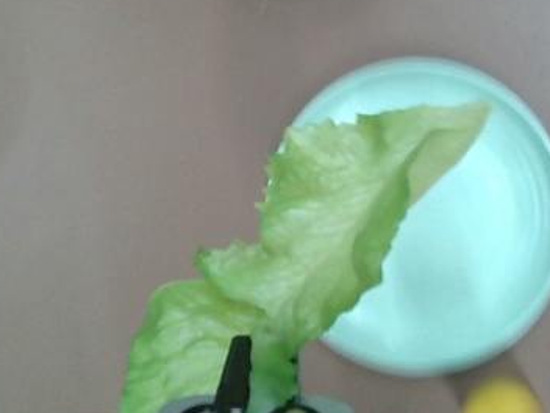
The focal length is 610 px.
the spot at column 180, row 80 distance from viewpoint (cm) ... 49.0
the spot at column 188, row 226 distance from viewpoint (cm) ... 48.2
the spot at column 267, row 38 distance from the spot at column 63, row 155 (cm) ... 20.9
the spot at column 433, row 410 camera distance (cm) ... 40.6
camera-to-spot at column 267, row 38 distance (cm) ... 46.1
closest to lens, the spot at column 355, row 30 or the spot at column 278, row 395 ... spot at column 278, row 395
